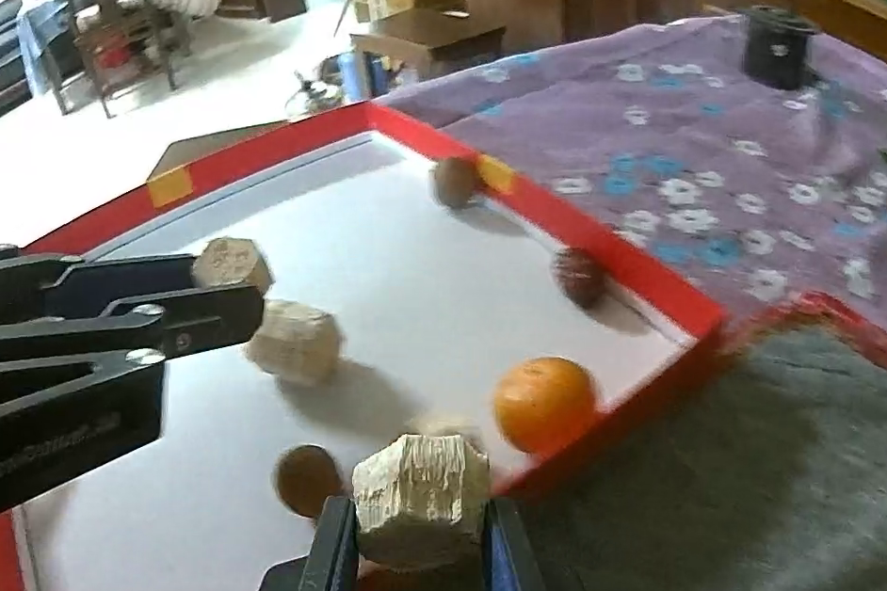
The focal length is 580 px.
Euclidean distance the pale faceted block at (421, 497) to the grey mat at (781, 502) ... 13.5 centimetres
true width of the pale faceted block ... 2.7 centimetres
estimated depth of the pale faceted block ... 11.3 centimetres
